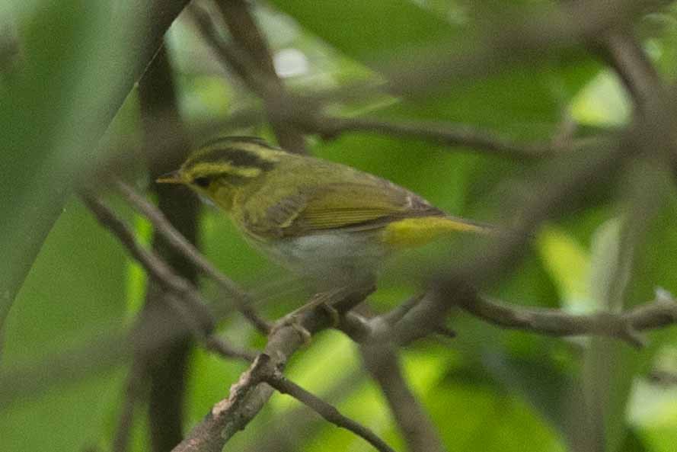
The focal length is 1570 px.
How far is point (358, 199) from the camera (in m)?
0.51
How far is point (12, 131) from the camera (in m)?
0.22
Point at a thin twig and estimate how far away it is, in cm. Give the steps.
Position in the image: (192, 254)
Endpoints: (116, 180), (268, 329)
Size in pixels = sqrt((268 - 116)**2 + (329 - 180)**2) = 213 px
Actual size ~ 5.4 cm
Depth = focal length * actual size / size in pixels = 1570 * 5.4 / 213 = 39.8 cm
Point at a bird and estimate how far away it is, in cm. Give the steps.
Position in the image: (314, 209)
Endpoints: (158, 177), (492, 232)
Size in pixels = sqrt((492 - 158)**2 + (232 - 177)**2) = 338 px
Actual size ~ 10.8 cm
Depth = focal length * actual size / size in pixels = 1570 * 10.8 / 338 = 50.2 cm
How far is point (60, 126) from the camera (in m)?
0.22
